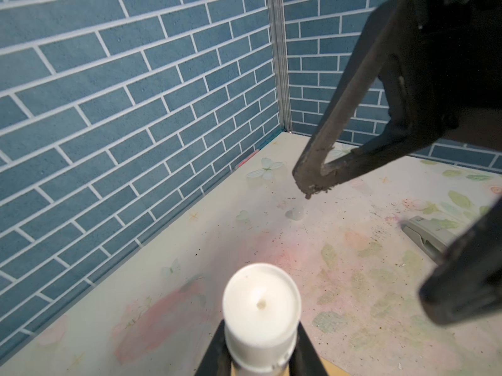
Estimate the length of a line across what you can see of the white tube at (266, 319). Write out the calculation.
True span: about 2.1 cm
Edge pixels: (224, 319), (299, 319)
Span in pixels = 299 - 224 = 75 px
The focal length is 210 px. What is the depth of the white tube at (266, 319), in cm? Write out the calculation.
Depth = focal length * true span / span in pixels = 210 * 2.1 / 75 = 5.9 cm
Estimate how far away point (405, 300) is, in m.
0.331
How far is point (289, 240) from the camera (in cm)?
45.0
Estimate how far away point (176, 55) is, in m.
0.464
